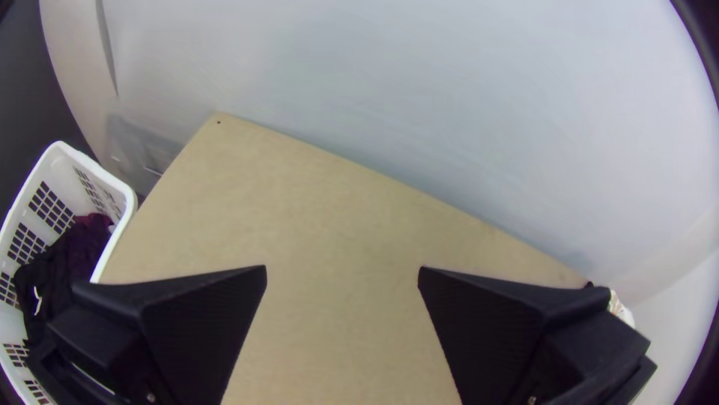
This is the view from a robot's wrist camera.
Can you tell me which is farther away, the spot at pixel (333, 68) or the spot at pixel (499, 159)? The spot at pixel (499, 159).
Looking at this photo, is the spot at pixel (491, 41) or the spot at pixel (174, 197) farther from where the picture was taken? The spot at pixel (174, 197).
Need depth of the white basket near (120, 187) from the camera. Around 12.6 in.
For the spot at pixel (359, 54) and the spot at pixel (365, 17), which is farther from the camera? The spot at pixel (359, 54).
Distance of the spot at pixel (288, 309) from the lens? Around 12.3 in.
